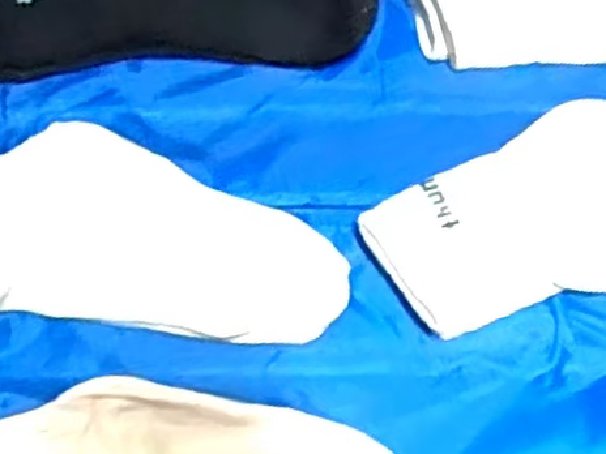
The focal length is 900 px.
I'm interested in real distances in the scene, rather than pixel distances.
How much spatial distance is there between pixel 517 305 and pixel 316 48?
0.178m

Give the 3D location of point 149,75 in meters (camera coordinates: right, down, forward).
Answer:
(-0.085, -0.085, 0.498)

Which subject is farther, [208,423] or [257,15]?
[257,15]

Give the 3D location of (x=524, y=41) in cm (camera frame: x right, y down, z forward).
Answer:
(12.2, -10.3, 50.1)

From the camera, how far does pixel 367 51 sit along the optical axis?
19.99 inches

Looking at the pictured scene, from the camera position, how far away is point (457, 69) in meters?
0.497

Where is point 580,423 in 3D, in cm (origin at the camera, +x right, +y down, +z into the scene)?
(13.7, 9.7, 45.8)

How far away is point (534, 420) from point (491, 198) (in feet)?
0.377

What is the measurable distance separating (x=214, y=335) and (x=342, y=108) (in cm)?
13.7

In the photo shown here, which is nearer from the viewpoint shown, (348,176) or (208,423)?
(208,423)

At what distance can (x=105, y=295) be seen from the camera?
0.462 meters

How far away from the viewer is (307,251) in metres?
0.469

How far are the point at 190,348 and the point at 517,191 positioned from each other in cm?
19.1

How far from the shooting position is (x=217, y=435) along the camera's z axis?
0.447 meters

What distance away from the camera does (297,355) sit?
1.503 ft

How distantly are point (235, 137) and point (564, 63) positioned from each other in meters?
0.187

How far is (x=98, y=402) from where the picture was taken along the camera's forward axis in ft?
1.443

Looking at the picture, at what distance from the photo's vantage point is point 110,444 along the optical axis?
1.464 ft

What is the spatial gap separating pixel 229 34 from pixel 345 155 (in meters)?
0.100

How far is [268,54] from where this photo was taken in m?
0.511
